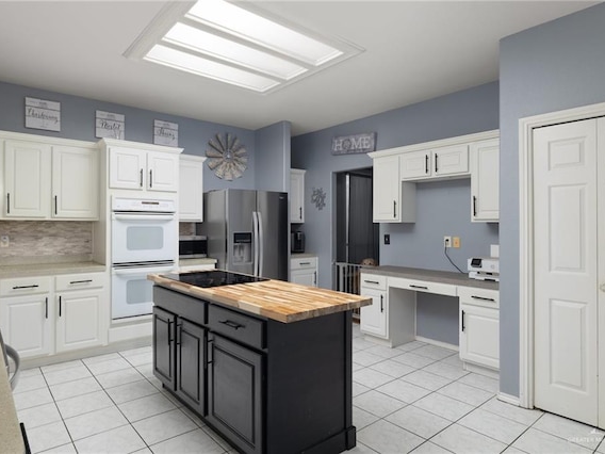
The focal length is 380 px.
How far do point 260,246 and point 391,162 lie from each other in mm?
1899

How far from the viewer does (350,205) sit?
6008 millimetres

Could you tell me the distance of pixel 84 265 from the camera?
3.91 m

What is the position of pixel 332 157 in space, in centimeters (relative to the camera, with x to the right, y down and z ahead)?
(43, -101, 557)

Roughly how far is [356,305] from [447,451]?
3.50ft

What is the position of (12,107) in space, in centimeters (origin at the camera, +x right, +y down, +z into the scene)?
(-300, -124, 383)

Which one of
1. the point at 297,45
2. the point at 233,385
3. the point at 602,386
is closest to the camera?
the point at 233,385

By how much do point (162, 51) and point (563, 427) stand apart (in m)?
4.08

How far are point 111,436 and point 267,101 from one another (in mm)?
3593

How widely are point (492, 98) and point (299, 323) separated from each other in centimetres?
324

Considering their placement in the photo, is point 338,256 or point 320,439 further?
point 338,256

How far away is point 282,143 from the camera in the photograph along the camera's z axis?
210 inches

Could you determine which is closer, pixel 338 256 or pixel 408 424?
pixel 408 424

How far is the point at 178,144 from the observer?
505cm

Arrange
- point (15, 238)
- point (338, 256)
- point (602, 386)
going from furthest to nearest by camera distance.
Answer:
point (338, 256)
point (15, 238)
point (602, 386)

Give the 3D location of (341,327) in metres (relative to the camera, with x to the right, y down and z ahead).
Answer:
(0.23, 0.61, 2.31)

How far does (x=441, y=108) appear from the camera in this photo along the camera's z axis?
14.3ft

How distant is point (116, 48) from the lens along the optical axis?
10.1 ft

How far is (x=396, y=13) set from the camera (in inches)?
104

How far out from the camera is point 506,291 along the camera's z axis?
9.79 ft

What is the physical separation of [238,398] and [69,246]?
316cm

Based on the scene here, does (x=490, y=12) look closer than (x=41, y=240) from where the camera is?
Yes

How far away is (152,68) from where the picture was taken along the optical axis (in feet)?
11.4
